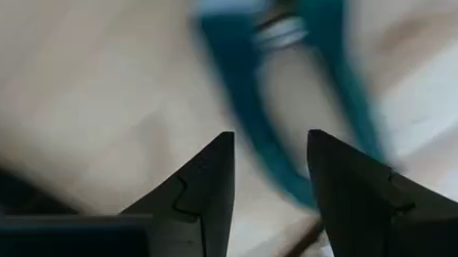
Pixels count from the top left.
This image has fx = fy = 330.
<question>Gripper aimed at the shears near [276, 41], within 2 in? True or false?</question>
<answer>true</answer>
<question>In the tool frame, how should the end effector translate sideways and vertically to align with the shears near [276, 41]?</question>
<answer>right 0.2 cm and up 3.2 cm</answer>
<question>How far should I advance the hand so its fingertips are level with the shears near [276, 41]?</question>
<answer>approx. 0.9 cm</answer>
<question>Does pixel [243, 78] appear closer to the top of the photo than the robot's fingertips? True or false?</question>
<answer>true</answer>
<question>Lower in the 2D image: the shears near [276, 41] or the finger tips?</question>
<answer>the finger tips</answer>
